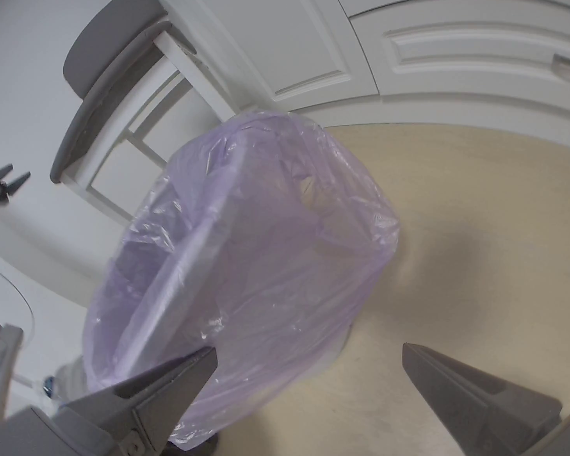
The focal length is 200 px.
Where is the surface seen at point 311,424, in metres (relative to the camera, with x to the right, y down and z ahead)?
(0.028, 0.251, 0.188)

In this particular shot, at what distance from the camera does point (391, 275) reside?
25.2 cm

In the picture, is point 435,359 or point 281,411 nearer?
point 435,359

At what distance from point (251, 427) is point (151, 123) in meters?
0.895

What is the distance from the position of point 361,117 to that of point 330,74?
0.458 ft

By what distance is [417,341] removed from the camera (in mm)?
184

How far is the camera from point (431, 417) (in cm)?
12.5

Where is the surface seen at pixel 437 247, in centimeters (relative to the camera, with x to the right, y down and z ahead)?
(20.9, 2.3, 23.2)

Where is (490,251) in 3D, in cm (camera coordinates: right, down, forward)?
(26.4, 2.3, 18.2)

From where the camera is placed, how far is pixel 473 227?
0.212 metres

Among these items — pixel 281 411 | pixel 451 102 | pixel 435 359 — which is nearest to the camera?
pixel 435 359

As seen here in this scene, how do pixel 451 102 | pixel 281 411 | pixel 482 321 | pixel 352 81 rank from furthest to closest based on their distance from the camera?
1. pixel 352 81
2. pixel 451 102
3. pixel 281 411
4. pixel 482 321

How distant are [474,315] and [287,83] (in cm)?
67.1

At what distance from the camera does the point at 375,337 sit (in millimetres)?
217

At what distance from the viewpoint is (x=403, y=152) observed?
1.198 ft

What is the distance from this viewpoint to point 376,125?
1.547 ft

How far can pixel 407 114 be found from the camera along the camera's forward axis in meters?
0.388

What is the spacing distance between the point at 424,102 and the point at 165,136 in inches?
31.89

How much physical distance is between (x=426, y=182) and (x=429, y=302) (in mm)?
210

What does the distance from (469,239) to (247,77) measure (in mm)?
734

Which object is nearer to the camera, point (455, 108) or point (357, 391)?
point (357, 391)

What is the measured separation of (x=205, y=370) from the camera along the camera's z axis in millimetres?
77

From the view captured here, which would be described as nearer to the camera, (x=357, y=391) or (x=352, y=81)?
(x=357, y=391)
